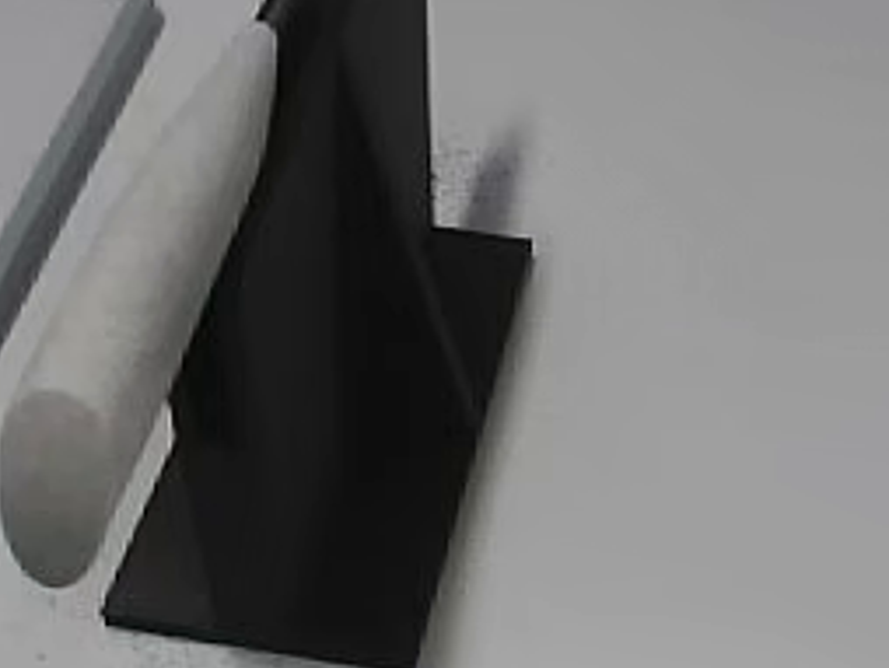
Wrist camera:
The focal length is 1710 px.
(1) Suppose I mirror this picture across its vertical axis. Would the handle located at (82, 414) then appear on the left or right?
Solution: right
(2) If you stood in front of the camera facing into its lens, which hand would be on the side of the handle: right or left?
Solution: right
